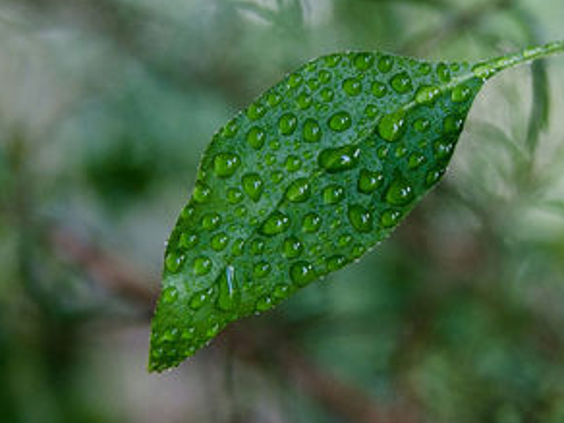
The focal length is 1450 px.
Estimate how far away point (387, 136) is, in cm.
17.8
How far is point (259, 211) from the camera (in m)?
0.17
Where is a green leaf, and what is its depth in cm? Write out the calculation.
Pixel: (304, 188)
Endpoints: (153, 327), (466, 64)
Size in pixels = sqrt((466 - 153)**2 + (327 - 64)**2) = 409 px
Physical size ~ 4.8 cm
Distance = focal length * physical size / size in pixels = 1450 * 4.8 / 409 = 17.0 cm
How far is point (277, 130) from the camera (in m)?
0.17
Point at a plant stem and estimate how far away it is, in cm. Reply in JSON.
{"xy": [535, 53], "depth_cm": 18.4}
